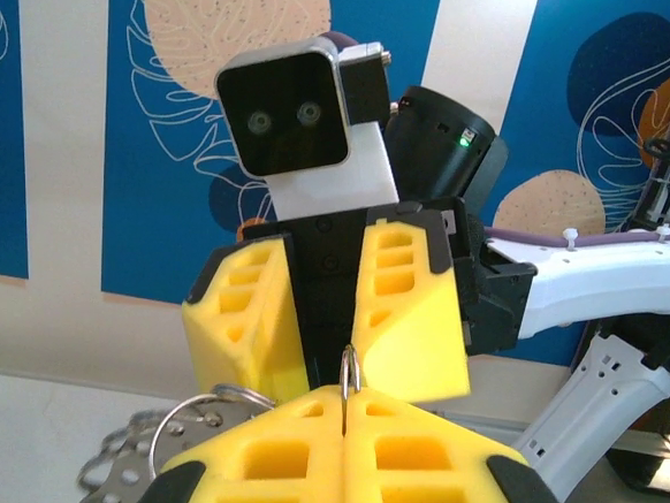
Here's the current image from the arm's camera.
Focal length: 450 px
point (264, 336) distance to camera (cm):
11.8
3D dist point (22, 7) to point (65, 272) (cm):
36.7
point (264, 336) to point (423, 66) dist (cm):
56.7
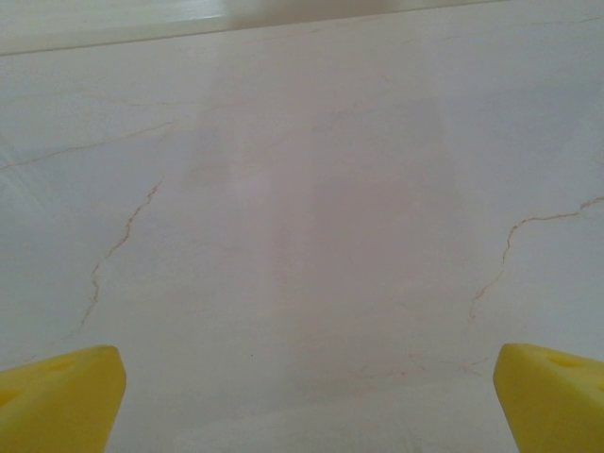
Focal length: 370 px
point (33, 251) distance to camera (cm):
20.6
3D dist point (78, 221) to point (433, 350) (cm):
20.7
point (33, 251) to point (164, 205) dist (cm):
7.5
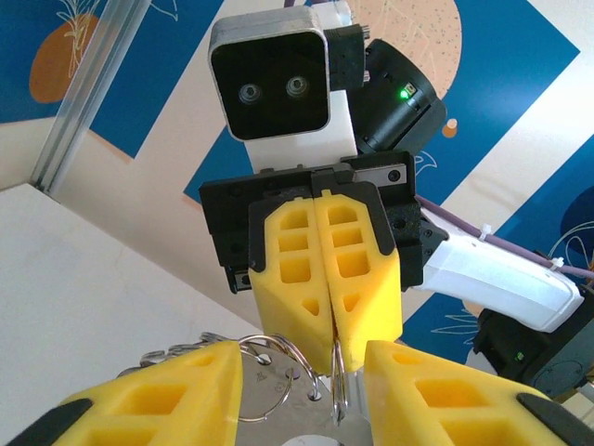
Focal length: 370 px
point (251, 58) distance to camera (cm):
12.7
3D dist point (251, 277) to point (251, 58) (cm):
7.6
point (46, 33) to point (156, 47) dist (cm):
17.1
